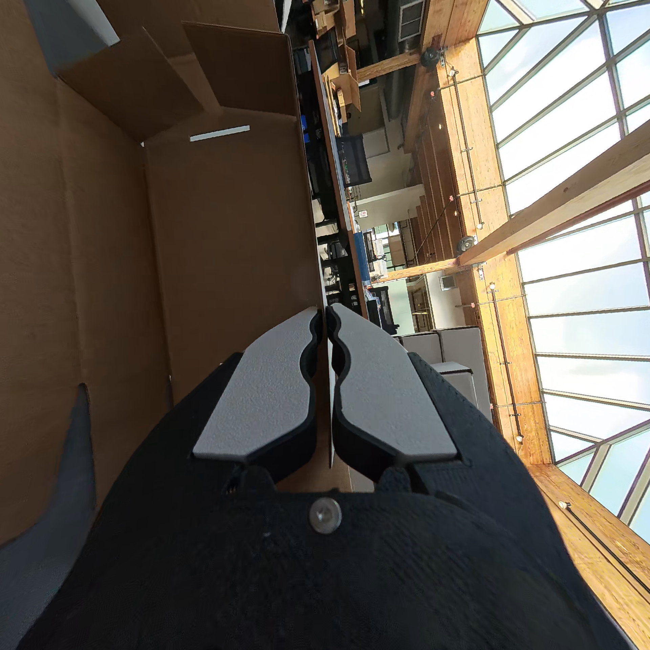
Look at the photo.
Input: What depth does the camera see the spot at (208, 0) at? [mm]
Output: 160
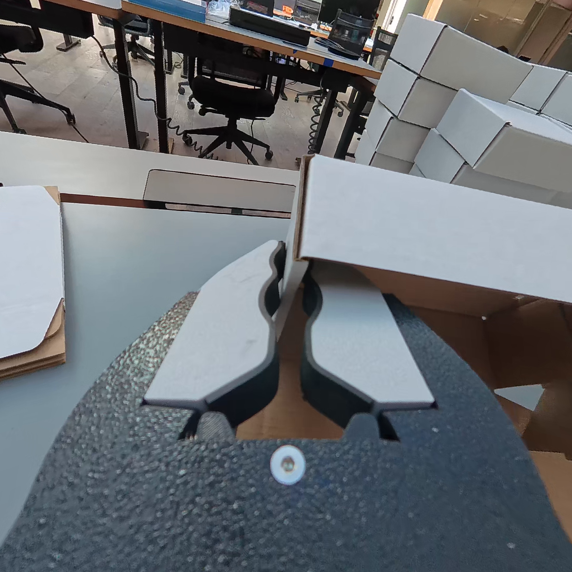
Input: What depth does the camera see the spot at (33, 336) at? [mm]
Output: 227
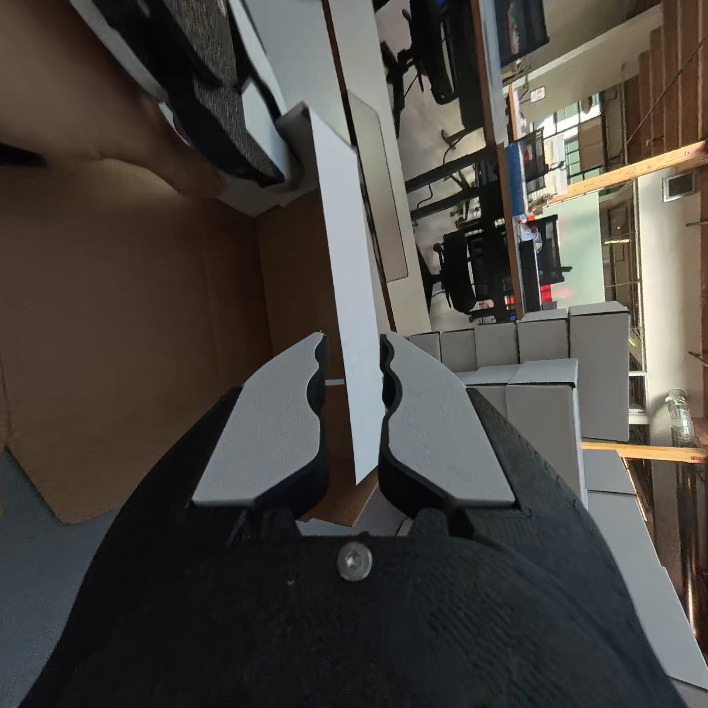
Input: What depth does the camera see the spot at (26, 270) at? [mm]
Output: 139
